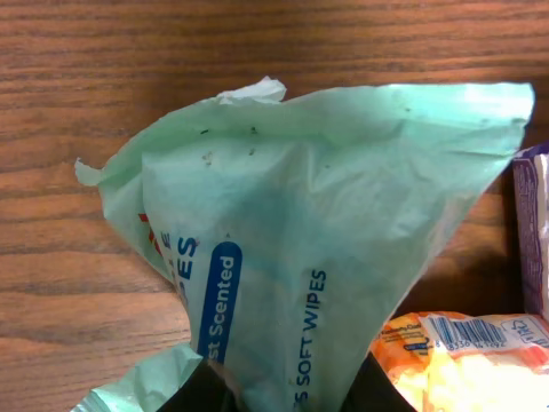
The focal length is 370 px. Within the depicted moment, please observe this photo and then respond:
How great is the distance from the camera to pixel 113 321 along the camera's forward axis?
5.74 inches

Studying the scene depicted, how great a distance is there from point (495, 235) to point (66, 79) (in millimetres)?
181

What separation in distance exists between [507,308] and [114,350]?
16.5 centimetres

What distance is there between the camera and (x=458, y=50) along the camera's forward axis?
0.486 feet

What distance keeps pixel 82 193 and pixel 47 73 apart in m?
0.045

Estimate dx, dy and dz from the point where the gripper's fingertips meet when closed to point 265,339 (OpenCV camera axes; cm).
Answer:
(-0.3, -0.9, -2.5)

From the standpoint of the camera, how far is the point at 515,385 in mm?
114

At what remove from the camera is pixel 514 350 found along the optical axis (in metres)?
0.119

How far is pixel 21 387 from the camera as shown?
0.145m

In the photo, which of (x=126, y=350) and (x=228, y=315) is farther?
(x=126, y=350)

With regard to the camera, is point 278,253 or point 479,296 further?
point 479,296

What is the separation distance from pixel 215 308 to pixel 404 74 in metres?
0.122

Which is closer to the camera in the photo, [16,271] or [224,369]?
[224,369]

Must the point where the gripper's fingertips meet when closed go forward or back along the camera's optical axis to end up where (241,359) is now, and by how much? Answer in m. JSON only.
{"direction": "back", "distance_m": 0.026}

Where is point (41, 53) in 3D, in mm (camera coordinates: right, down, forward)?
(-85, -56, 137)

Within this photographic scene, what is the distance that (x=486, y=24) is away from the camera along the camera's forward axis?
0.486 feet

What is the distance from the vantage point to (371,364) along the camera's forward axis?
6.7 centimetres

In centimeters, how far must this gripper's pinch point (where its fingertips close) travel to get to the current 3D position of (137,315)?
7.6

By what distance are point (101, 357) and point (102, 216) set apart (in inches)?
2.18

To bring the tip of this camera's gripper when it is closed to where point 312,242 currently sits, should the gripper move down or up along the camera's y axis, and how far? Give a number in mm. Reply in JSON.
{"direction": "up", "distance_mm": 27}

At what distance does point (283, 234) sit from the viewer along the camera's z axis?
7.4cm

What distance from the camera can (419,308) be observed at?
15.5cm

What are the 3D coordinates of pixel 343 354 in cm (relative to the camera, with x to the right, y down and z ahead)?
(1.3, 2.8, 7.0)

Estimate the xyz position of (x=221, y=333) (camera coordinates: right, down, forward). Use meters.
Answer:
(-0.010, 0.024, 0.070)
